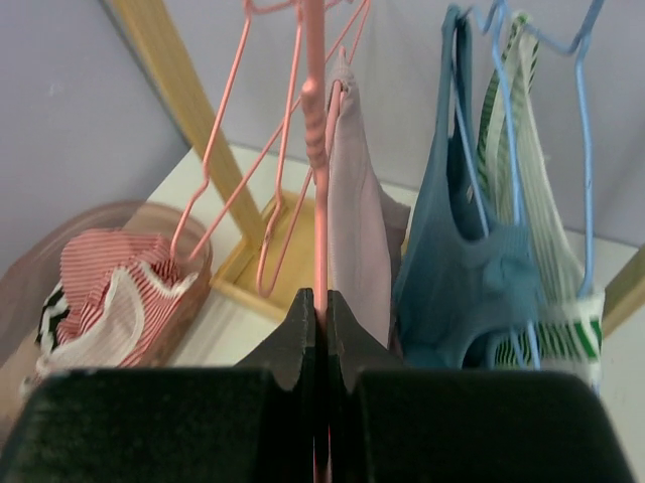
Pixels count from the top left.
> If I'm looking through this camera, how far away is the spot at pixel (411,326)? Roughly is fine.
That's 21 in.
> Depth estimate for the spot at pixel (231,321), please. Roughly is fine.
28 in from the camera.
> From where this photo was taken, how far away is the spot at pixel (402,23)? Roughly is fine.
It's roughly 21 in from the lens.
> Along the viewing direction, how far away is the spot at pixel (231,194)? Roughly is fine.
I'd estimate 24 in.
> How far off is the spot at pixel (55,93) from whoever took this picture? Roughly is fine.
Close to 28 in.
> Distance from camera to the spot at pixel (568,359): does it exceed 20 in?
Nope
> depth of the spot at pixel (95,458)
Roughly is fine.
1 in, roughly.
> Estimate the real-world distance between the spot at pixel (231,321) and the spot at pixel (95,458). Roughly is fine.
~28 in
